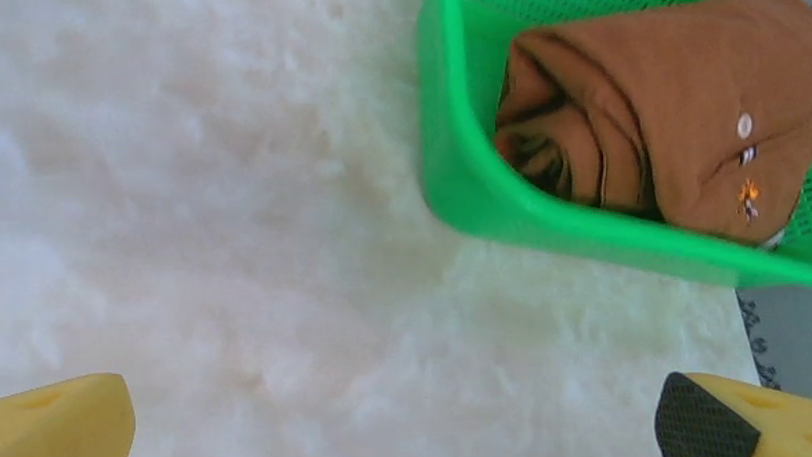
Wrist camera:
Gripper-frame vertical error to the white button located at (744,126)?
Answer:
Move the gripper 4.1 centimeters down.
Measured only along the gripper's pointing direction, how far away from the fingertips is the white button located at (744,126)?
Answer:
Roughly 26.9 centimeters ahead of the tips.
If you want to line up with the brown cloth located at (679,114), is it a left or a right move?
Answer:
Right, no doubt.
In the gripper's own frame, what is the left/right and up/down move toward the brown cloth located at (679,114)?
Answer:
Move 16.5 centimeters right and 2.1 centimeters down.
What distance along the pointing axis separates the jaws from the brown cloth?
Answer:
That'd be 23.3 centimeters.
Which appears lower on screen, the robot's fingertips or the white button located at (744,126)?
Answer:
The robot's fingertips are lower in the image.
